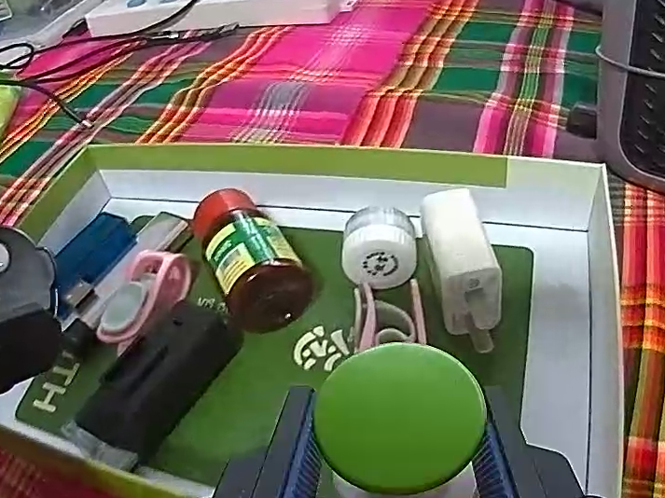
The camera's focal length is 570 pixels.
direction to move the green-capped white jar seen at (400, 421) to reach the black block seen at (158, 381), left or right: left
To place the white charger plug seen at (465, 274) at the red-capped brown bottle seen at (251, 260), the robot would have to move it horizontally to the left in the image.
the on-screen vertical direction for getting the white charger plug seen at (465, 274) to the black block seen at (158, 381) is down
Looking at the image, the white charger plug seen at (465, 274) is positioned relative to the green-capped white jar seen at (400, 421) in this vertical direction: up.
